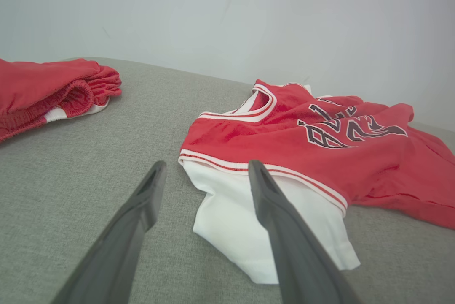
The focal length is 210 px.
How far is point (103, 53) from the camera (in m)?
0.595
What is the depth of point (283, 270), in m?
0.067
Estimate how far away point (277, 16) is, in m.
0.514
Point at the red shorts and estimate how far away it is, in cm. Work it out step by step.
Location: (24, 97)
Edges: (14, 62), (36, 127)
Size in the image = √((36 − 14)² + (127 − 62)²) = 69 px
True size ≈ 6.6 cm
Depth = focal length × true size / size in the image = 210 × 6.6 / 69 = 20.1 cm
